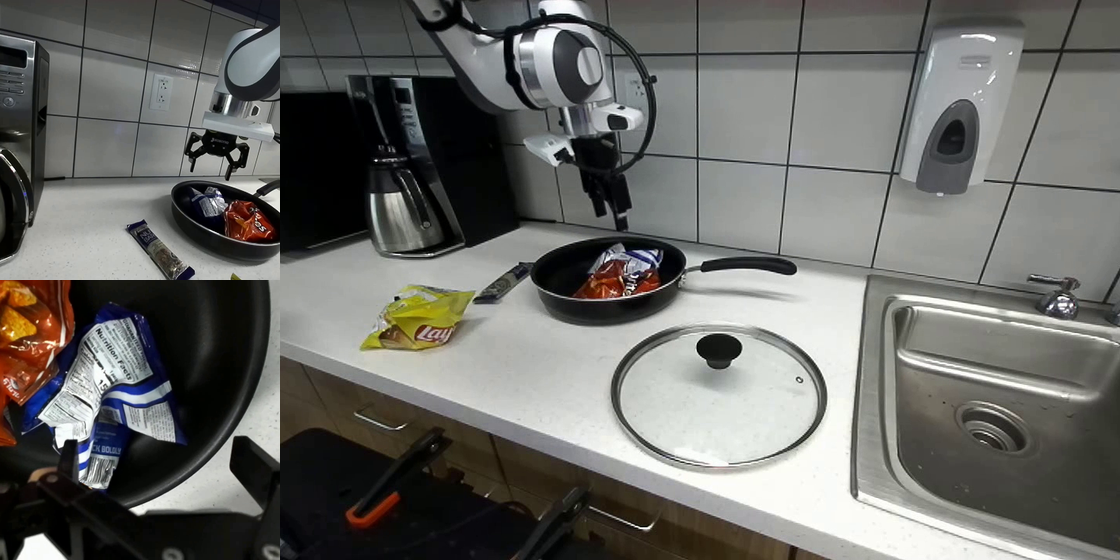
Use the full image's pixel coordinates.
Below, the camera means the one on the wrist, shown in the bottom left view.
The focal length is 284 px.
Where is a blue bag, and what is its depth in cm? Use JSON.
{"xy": [138, 354], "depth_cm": 20.4}
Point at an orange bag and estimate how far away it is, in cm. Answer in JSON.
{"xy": [17, 350], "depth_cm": 20.4}
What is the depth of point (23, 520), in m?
0.10
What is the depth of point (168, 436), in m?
0.23
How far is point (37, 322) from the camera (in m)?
0.19
